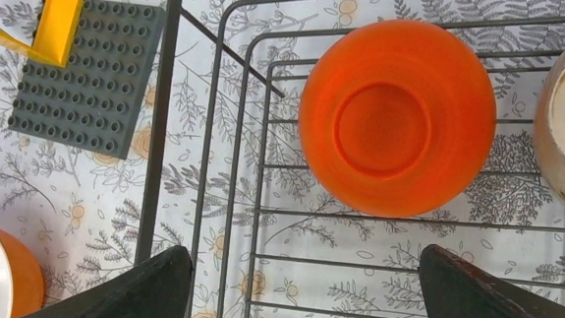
If I push the dark grey studded plate at (78, 99) from its right side, will it move toward the centre or away from the centre of the photo? away from the centre
After a quarter turn to the right, which edge would the dark grey studded plate at (78, 99) be closer to, the bottom or top? top
In which direction, left or right, would the orange bowl at (396, 101) travel across the frame if it were brought toward the middle? left
